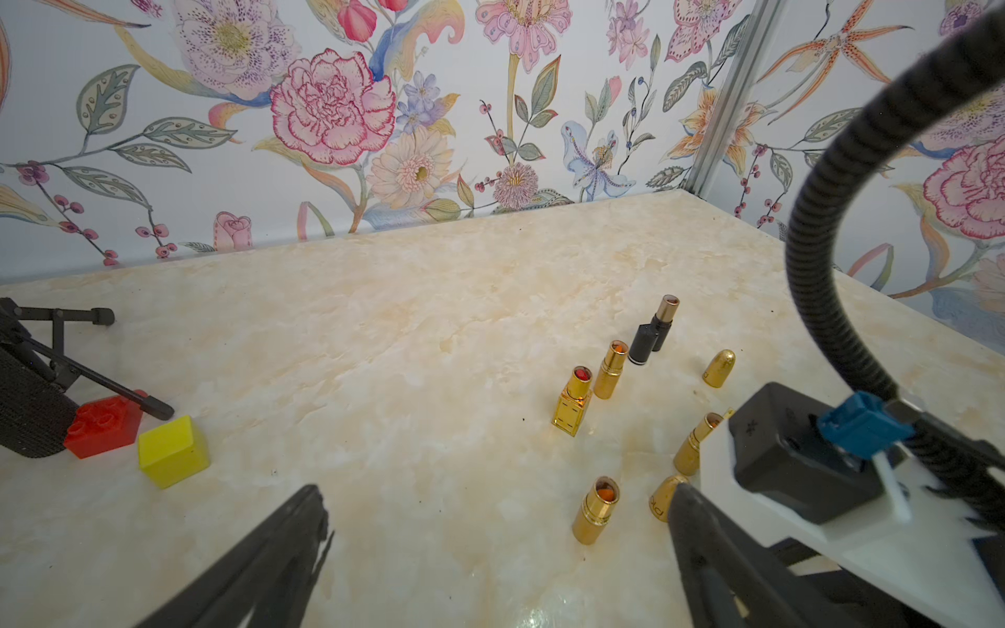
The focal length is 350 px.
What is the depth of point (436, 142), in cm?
55.6
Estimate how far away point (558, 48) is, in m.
0.55
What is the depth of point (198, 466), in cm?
26.1
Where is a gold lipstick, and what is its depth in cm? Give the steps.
Location: (612, 367)
Edges: (600, 398), (621, 341)
Span in the image = √((621 - 600)² + (398 - 341)²) = 61 px
Physical span ≈ 5.9 cm
Depth = focal length · physical span / span in the image = 350 · 5.9 / 61 = 33.9 cm
